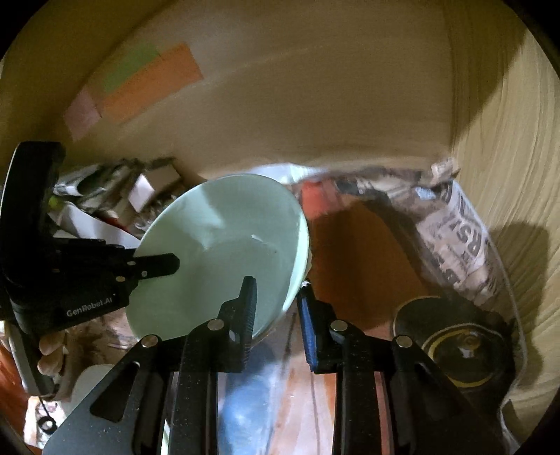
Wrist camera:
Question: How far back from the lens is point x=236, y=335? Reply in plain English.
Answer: Close to 7 cm.

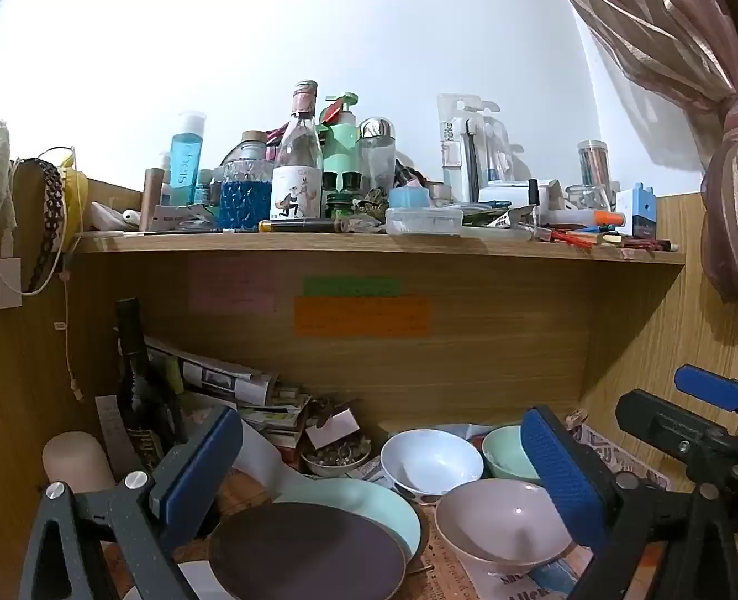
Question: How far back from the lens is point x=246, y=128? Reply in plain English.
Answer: Close to 47 cm.

